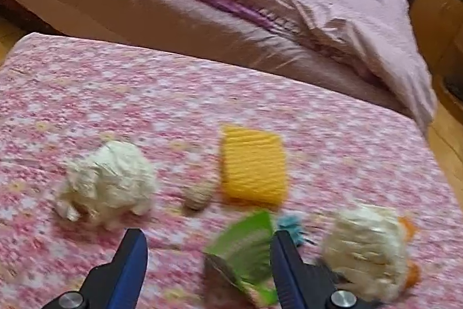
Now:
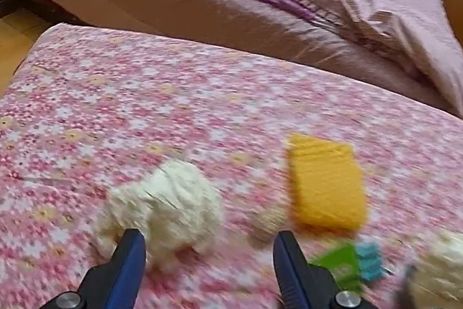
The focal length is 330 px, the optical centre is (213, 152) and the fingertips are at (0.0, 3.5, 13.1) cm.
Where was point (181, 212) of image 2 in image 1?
[120, 179]
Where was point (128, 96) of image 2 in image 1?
[88, 95]
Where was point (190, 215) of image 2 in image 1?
[127, 181]
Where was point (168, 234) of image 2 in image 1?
[110, 196]
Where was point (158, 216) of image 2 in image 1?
[102, 181]
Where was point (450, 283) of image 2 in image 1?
[357, 244]
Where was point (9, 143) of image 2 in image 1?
out of view
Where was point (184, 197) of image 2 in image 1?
[123, 167]
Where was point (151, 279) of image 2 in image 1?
[98, 236]
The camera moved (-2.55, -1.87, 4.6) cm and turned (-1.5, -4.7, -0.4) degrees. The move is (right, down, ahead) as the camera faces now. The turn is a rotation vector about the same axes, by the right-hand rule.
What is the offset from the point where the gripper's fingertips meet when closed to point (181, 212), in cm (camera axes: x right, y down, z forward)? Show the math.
In image 1: (120, 179)
Lens distortion: small
Corrected for the turn = (120, 179) rotated by (1.5, 4.7, 0.4) degrees = (149, 169)
Disparity in y = 169 - 212 = -43 px
Pixels from centre = 169 - 152 = 17 px
Depth = (focal length · move down - pixels from centre · move ahead) / disparity = (330 · (-1.87) - 17 · 4.6) / (-43) = (-617.1 - 78.2) / (-43) = -695.3 / (-43) = 16.2 cm
Right of the camera = (x - centre x) · depth / focal length = (181 - 213) · 16.2 / 330 = -1.6 cm
Down from the camera = (y - centre y) · depth / focal length = (212 - 152) · 16.2 / 330 = 2.9 cm
From the fingertips = (right, down, depth) - fingertips = (-1.6, 2.9, 16.2) - (0.0, 3.5, 13.1) = (-1.6, -0.6, 3.1) cm
Between the fingers? no
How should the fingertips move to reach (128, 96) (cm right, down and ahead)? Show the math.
In image 1: (88, 95)
Lens distortion: too large to triangulate
Depth ≈ 26.2 cm
Right of the camera ≈ -7.0 cm
Down from the camera ≈ -4.6 cm
From the fingertips = (right, down, depth) - fingertips = (-7.0, -4.6, 26.2) - (0.0, 3.5, 13.1) = (-7.0, -8.1, 13.1) cm
Between the fingers? no
